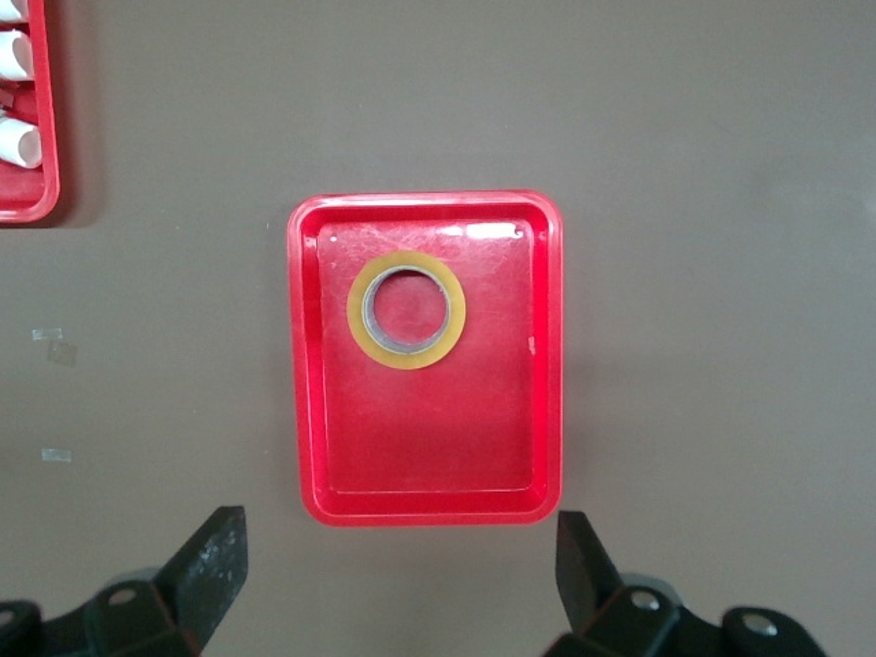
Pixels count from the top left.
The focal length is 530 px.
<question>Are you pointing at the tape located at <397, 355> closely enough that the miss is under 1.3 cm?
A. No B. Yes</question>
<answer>A.</answer>
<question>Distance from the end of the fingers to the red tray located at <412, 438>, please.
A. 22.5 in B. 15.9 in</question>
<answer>B.</answer>
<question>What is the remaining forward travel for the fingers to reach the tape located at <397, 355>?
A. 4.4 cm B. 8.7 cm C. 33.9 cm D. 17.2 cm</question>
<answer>C.</answer>
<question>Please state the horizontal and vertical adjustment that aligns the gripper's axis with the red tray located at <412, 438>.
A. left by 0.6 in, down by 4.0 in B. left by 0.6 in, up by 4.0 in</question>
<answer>A.</answer>
